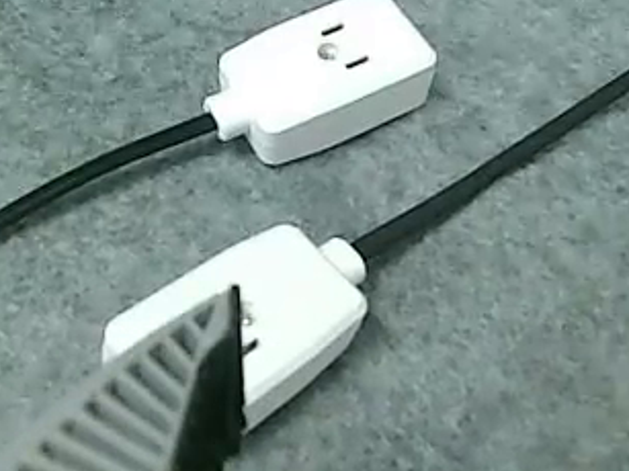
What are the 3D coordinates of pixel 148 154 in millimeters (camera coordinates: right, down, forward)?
(-39, -19, 216)

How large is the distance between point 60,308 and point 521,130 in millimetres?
123

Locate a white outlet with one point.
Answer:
(240, 322)

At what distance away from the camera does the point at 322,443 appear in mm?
192

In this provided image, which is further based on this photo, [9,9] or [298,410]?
[9,9]

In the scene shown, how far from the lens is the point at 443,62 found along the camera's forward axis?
250 millimetres

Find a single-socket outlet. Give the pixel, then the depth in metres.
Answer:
(322, 74), 0.218 metres

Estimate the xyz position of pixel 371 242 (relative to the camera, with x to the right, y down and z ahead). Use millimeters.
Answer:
(13, 2, 208)

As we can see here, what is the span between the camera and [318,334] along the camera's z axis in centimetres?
18.4

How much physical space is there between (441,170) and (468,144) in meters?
0.012

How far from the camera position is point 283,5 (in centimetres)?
25.7

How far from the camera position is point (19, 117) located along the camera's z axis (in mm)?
226

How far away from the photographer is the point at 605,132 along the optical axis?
0.798 ft

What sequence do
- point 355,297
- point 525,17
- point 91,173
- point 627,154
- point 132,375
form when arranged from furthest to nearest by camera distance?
point 525,17, point 627,154, point 91,173, point 355,297, point 132,375

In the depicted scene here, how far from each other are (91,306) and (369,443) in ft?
0.216

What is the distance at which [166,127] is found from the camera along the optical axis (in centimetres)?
23.0

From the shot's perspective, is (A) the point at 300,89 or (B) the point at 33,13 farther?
(B) the point at 33,13

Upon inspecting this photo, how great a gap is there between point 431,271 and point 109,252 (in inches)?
2.89

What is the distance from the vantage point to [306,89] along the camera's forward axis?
0.216m
